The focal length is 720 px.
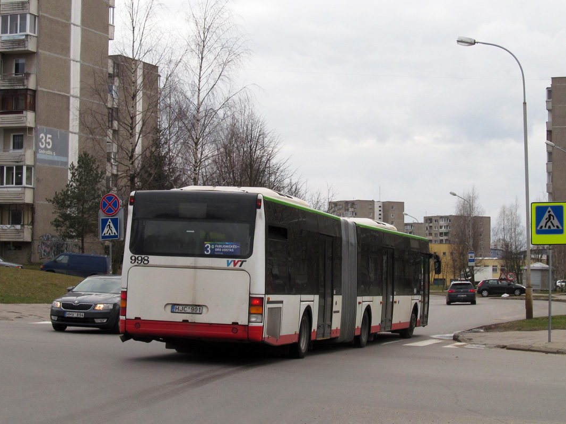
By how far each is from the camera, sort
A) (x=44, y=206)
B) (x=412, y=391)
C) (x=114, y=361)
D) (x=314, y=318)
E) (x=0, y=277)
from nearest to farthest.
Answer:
(x=412, y=391) < (x=114, y=361) < (x=314, y=318) < (x=0, y=277) < (x=44, y=206)

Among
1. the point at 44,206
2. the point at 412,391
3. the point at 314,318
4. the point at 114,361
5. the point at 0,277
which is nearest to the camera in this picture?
the point at 412,391

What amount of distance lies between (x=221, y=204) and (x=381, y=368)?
3779mm

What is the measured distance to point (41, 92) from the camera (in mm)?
58802

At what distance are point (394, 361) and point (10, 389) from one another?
713 centimetres

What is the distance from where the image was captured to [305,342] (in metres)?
13.5

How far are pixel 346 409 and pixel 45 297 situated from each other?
79.1 ft

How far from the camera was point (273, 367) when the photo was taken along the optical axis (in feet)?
37.9

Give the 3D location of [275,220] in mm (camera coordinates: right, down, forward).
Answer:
(-134, 147, 12156)

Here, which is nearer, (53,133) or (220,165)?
(220,165)

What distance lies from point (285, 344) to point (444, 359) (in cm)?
335

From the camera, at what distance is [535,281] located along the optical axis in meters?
71.1

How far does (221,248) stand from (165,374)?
2259 millimetres

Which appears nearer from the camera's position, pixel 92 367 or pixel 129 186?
pixel 92 367

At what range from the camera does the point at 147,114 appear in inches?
1292

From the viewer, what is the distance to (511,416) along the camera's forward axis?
789 centimetres

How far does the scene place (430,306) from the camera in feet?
155

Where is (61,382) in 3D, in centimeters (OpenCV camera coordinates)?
(-283, 218, 918)

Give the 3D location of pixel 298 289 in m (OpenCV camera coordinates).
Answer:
(0.29, 1.42, 13.16)

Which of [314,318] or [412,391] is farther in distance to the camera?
[314,318]

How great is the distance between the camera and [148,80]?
105 feet

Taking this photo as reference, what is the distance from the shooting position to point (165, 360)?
1214 cm

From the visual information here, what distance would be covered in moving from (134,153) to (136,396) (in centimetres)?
2393
